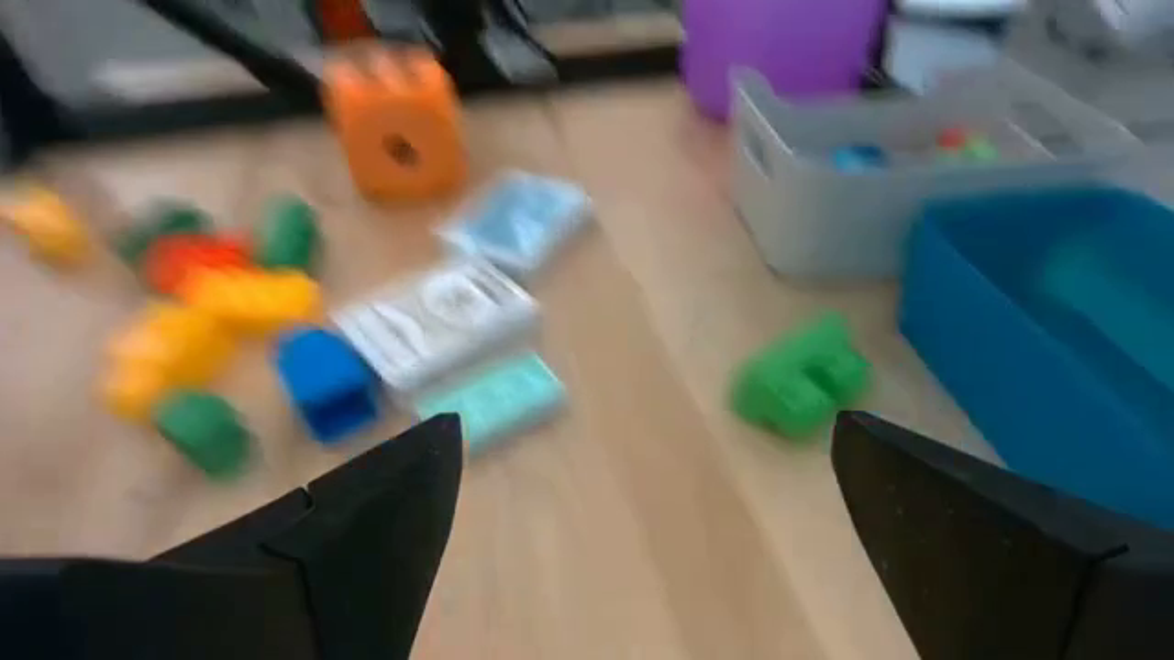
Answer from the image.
estimated width of the orange die at (x=389, y=98) - 3.2 in
the orange die at (x=389, y=98) depth estimate - 15.1 in
